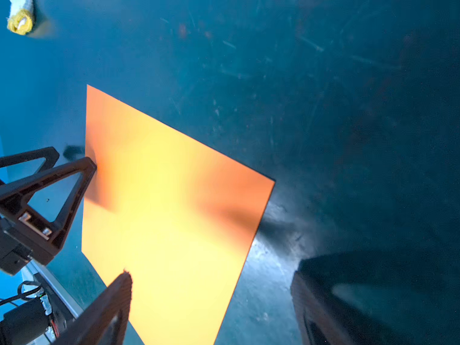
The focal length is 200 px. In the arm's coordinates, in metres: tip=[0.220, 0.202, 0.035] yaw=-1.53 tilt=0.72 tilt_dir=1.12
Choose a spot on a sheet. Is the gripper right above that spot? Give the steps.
Sheet: pixel (169, 219)
Going straight down, the gripper lands at: (236, 256)
Error right in the image ≈ -0.056 m
Error up in the image ≈ 0.007 m
Image right, in the arm's axes = (cos(yaw), sin(yaw)) = (cos(-1.53), sin(-1.53)) = (0.041, -0.999)
Image up, in the arm's axes = (-sin(yaw), cos(yaw)) = (0.999, 0.041)
Move = error right × image right + error up × image up = -0.056 × (0.041, -0.999) + 0.007 × (0.999, 0.041) = (0.005, 0.056) m
Target = tip + move = (0.220, 0.202) + (0.005, 0.056) = (0.225, 0.258) m
Length of the move = √(0.005² + 0.056²) = 0.056 m
Lined up (within 0.02 m)? 0.056 ≥ 0.02, so no
